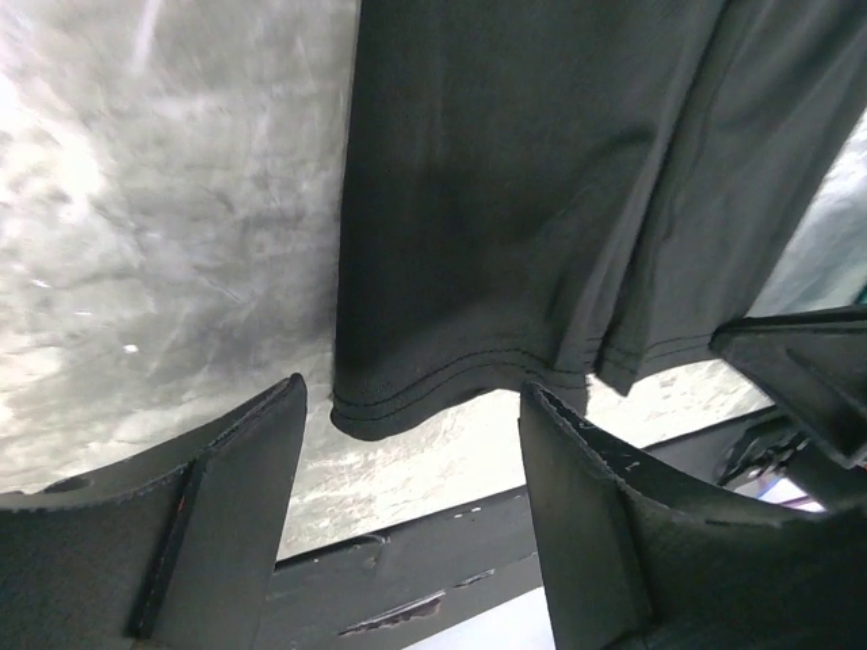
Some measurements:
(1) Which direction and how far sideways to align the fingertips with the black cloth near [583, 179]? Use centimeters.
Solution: 5.6 cm right
